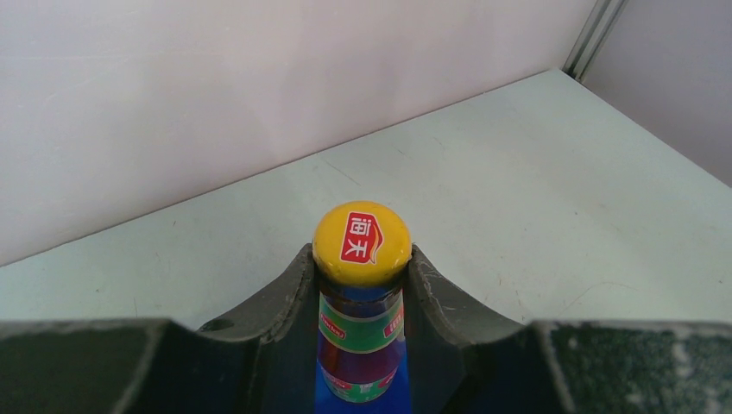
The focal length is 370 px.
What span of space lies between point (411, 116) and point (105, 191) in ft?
1.235

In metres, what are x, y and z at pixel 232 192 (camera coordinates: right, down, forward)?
(-0.156, -0.018, 0.428)

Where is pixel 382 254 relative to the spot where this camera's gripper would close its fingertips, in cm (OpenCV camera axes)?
(0.6, -0.3, -3.1)

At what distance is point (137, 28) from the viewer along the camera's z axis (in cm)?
28.5

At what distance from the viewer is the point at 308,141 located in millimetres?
461

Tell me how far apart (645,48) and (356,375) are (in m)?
0.636

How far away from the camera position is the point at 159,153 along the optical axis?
1.207 ft

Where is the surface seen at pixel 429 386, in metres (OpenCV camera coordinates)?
(0.014, 0.042, 0.086)

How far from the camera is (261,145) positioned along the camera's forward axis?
0.428 metres

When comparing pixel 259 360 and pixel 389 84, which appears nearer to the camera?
pixel 259 360

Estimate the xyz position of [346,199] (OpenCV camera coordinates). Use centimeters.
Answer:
(-2.5, -1.0, 42.9)

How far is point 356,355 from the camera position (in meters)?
0.160

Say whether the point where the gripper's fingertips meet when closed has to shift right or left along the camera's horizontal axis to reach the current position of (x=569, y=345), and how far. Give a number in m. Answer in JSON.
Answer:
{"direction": "right", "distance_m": 0.020}

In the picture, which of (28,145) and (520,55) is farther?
(520,55)

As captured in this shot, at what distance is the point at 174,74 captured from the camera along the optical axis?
32.3cm

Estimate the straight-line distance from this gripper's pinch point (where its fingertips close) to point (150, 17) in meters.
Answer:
0.271

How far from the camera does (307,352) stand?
10.0 centimetres

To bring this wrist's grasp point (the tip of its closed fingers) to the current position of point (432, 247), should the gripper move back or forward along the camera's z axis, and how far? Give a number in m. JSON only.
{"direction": "forward", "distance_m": 0.247}

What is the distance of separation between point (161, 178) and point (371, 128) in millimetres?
260

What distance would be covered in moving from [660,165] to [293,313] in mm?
574

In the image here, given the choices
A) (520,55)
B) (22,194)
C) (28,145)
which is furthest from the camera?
(520,55)

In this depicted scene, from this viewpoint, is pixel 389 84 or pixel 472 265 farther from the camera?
pixel 389 84

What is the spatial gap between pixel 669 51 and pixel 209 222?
653mm

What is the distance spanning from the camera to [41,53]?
26.6cm

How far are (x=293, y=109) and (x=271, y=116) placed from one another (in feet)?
0.084

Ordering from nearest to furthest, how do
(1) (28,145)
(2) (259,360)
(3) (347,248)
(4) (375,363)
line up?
(2) (259,360) < (3) (347,248) < (4) (375,363) < (1) (28,145)

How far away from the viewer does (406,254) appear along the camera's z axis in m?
0.121
